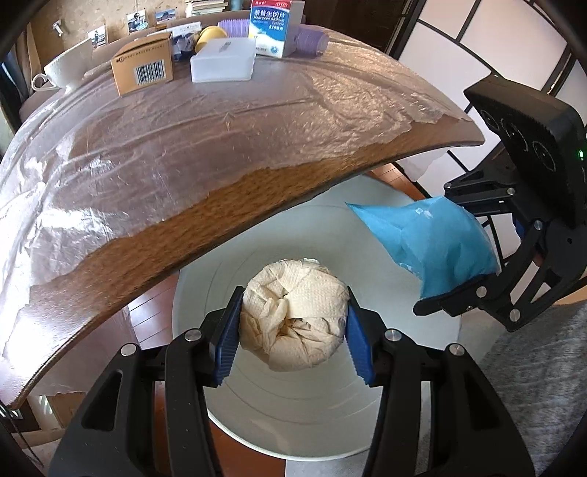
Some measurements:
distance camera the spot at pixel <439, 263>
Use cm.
About 11.4 cm

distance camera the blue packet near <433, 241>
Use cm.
About 11.4 cm

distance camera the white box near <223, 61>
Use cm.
About 12.7 cm

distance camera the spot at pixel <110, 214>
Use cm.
About 8.4 cm

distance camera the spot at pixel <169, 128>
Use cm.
About 11.2 cm

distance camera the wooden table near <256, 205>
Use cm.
About 10.4 cm

